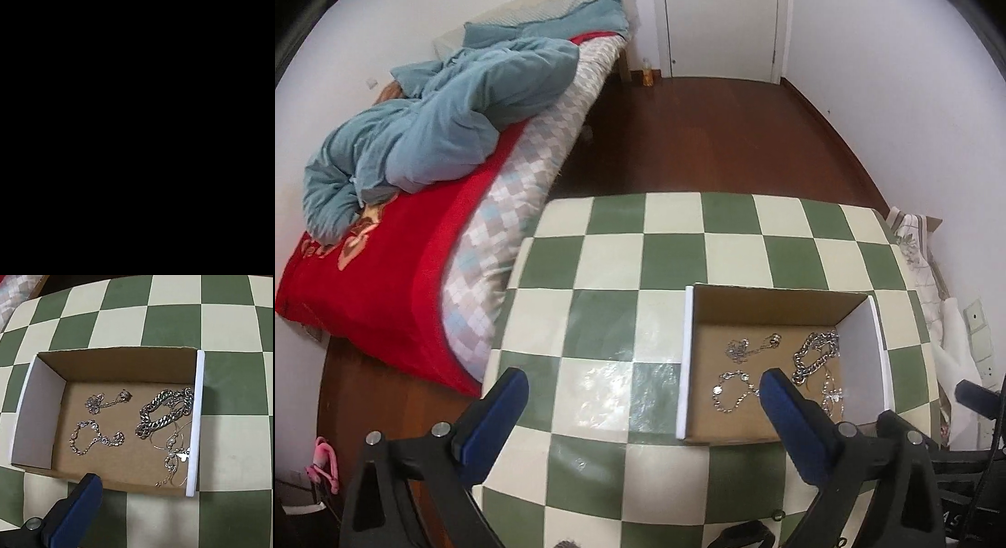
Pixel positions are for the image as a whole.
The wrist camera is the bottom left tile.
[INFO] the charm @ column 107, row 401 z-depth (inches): 10.5
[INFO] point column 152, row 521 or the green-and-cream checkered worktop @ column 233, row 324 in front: point column 152, row 521
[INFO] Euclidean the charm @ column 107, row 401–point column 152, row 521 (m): 0.143
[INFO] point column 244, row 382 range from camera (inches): 9.0
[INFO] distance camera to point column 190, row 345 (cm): 26.0
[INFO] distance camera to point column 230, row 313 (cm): 26.0
